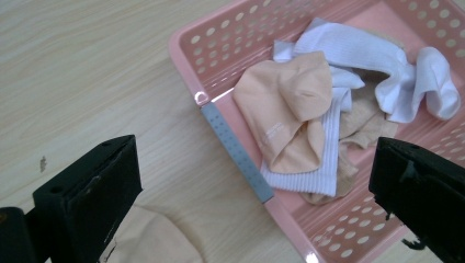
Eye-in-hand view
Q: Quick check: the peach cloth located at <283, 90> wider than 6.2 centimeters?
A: yep
